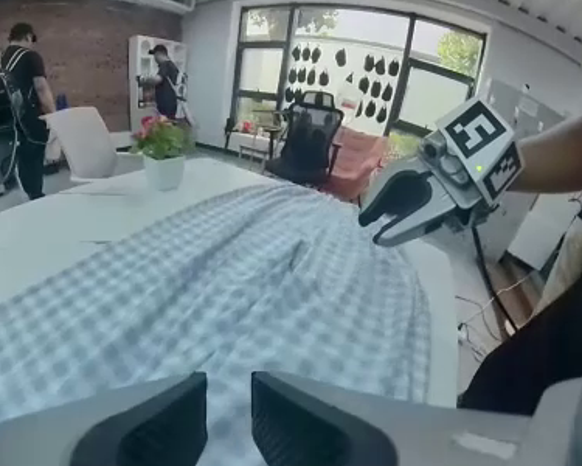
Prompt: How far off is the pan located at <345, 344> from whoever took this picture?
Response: I don't see any pan in this image.

